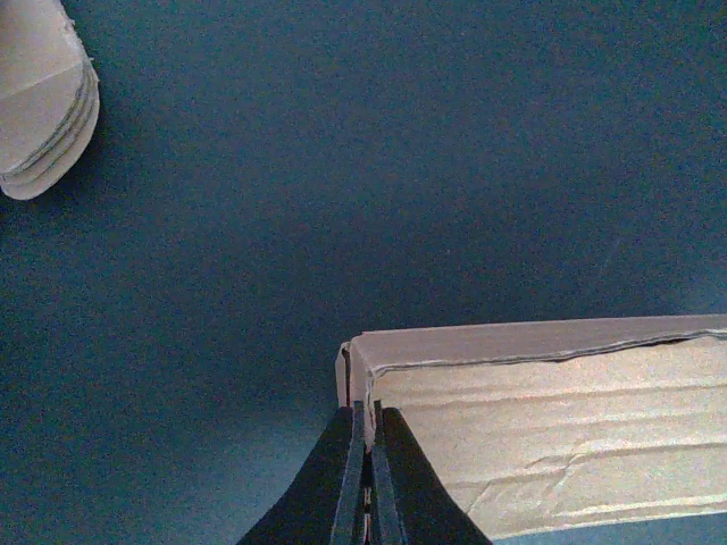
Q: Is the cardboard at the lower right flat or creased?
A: The cardboard at the lower right is creased, with ridges running along it.
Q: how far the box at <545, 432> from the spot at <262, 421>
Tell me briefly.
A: The straight-line distance between the box at <545, 432> and the spot at <262, 421> is 4.6 inches.
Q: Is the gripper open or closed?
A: Closed, or very nearly so.
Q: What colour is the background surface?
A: The background surface is dark blue.
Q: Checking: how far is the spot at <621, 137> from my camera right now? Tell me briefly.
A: The spot at <621, 137> lies at roughly 9.7 inches from the camera.
